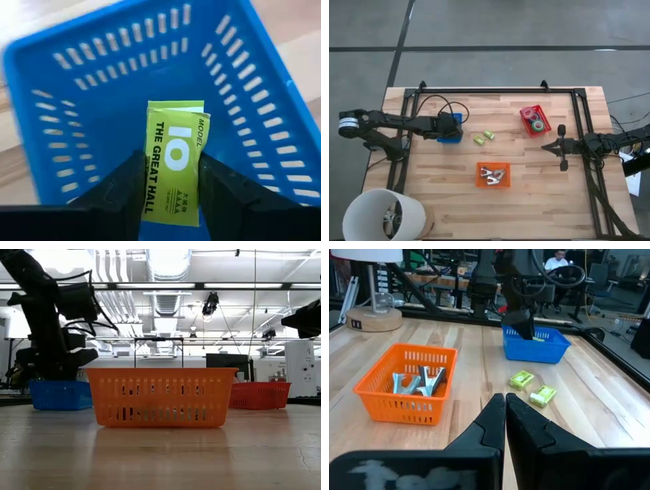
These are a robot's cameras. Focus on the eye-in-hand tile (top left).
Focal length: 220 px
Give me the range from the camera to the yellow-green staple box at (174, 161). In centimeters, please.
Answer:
9.8 centimeters.
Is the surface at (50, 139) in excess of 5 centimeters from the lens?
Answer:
Yes.
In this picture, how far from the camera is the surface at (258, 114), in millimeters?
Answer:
121 millimeters.
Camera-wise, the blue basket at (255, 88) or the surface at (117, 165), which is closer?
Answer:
The blue basket at (255, 88).
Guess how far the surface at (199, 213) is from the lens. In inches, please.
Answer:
3.8 inches.
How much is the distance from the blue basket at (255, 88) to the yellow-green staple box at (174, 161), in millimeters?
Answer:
59 millimeters.
